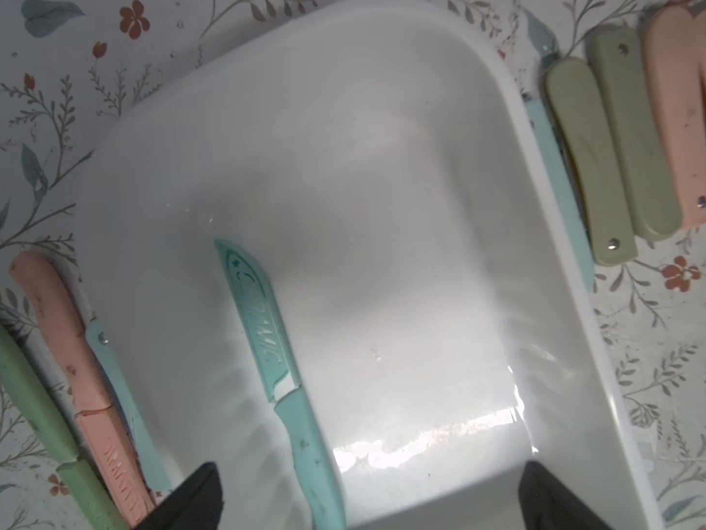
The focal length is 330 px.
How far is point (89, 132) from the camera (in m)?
0.17
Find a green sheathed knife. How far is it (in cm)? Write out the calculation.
Location: (253, 295)
Edges: (268, 399), (303, 388)
Span in pixels = √((303 - 268)² + (399 - 388)²) = 37 px
Physical span ≈ 2.0 cm
Distance from the camera = focal length · physical span / span in pixels = 330 · 2.0 / 37 = 17.8 cm
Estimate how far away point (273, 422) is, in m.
0.18
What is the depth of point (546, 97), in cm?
16.6
